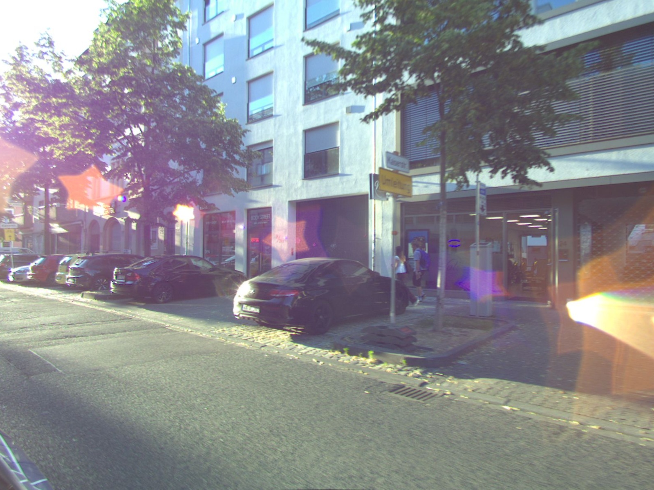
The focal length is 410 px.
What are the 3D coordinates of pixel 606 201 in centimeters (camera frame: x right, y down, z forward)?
(854, -130, 1238)

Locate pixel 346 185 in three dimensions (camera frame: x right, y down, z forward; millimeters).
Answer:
(713, -2134, 14996)

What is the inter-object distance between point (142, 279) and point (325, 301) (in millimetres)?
6645

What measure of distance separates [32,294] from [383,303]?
1472cm

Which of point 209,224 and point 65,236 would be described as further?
point 65,236

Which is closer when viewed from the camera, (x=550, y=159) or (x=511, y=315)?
(x=550, y=159)

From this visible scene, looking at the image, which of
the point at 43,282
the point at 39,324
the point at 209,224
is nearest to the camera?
the point at 39,324

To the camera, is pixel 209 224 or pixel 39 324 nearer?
pixel 39 324

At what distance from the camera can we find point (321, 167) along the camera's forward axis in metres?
18.9

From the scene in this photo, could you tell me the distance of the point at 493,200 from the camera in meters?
11.9

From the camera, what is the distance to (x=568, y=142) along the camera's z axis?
409 inches

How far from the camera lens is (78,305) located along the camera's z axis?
12.4 meters

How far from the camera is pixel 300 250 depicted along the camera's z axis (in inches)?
676

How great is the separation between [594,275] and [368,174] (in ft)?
24.1

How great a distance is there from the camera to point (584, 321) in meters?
8.47

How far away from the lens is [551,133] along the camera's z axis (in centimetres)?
639

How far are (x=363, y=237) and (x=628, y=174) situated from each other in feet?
26.6

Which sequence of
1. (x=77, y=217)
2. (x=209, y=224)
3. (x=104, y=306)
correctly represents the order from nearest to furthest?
(x=104, y=306) → (x=209, y=224) → (x=77, y=217)

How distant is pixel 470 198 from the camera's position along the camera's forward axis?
1215cm

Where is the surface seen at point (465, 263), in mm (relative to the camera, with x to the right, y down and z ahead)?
(4158, 538, 12219)

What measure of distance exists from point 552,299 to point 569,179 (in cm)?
361

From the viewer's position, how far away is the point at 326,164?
15987 millimetres

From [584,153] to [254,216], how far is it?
43.3ft
